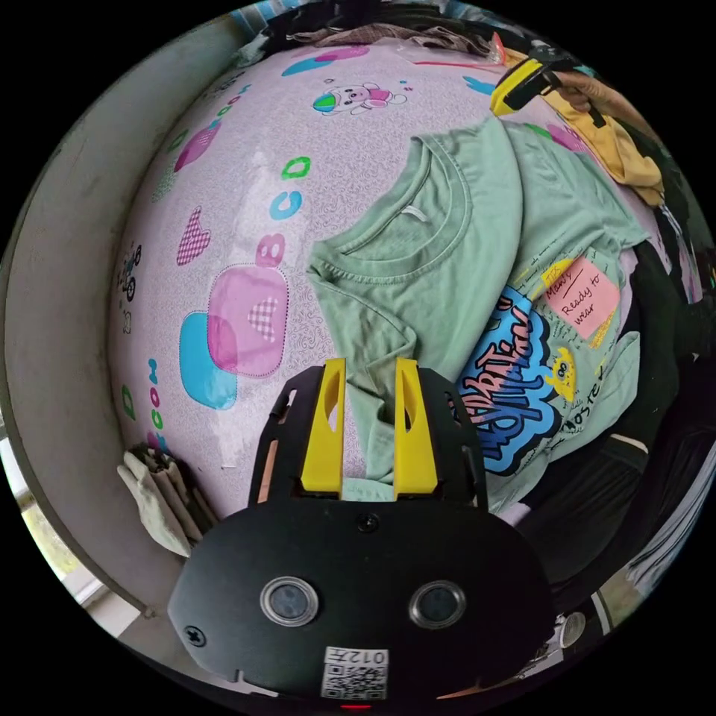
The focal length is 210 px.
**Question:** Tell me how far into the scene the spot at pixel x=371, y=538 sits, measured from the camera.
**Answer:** 43 millimetres

